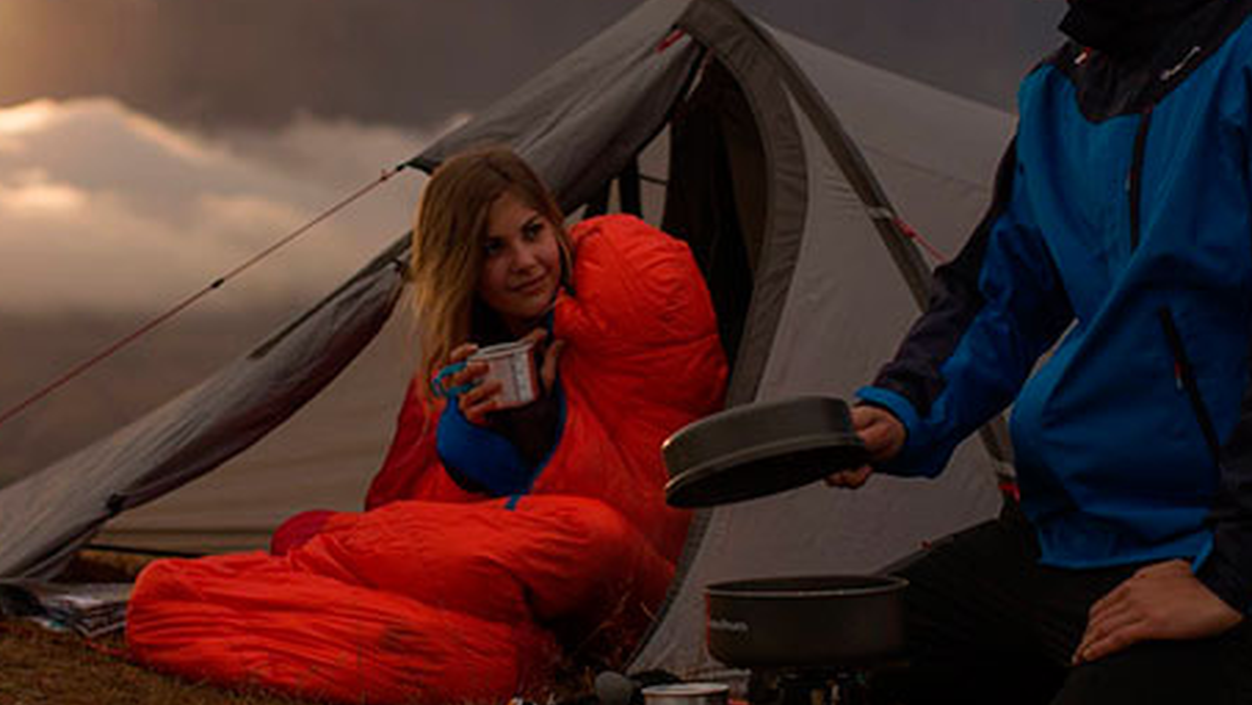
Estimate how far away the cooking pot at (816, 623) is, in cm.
322.9
